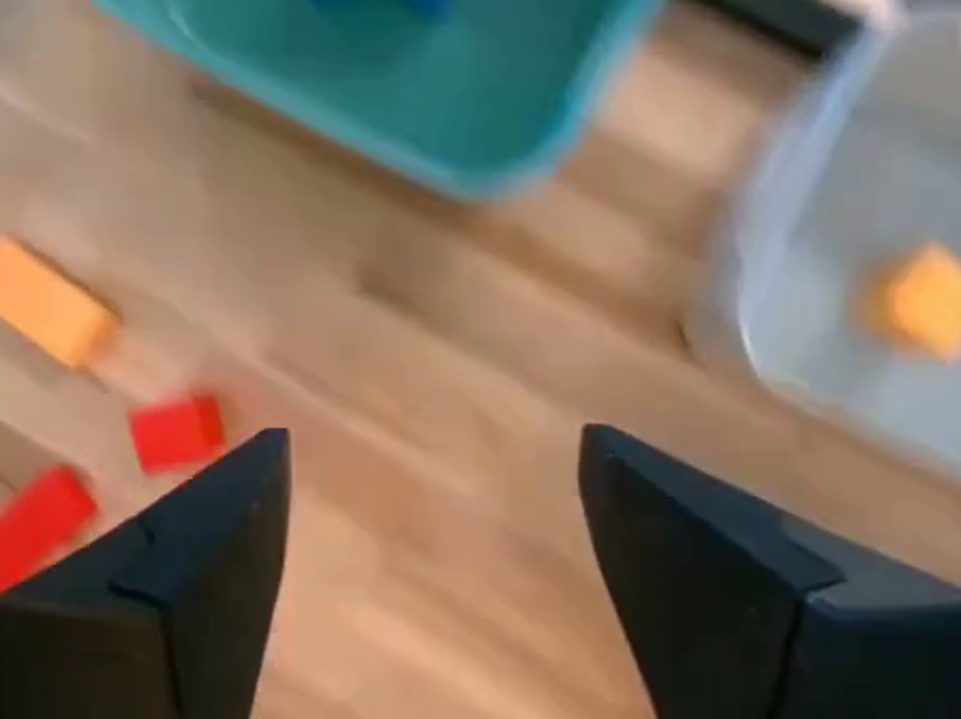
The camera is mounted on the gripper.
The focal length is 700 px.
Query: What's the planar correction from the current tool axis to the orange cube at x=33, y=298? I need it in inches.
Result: The sideways and vertical offset from the gripper's axis to the orange cube at x=33, y=298 is 6.6 inches to the left and 1.5 inches down.
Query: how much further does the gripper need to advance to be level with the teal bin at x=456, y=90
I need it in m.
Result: About 0.236 meters, forward only.
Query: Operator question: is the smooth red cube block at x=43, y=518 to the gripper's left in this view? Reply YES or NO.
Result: YES
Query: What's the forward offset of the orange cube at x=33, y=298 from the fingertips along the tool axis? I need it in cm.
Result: It's 20.2 centimeters.
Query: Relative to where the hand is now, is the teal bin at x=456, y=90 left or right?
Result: Hmm, right.
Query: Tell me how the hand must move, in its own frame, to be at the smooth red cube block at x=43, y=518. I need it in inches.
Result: The TCP reaches the smooth red cube block at x=43, y=518 after a tool-frame translation of 6.4 inches to the left, 5.2 inches down and 6.6 inches forward.
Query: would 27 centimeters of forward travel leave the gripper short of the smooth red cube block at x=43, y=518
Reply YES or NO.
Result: NO
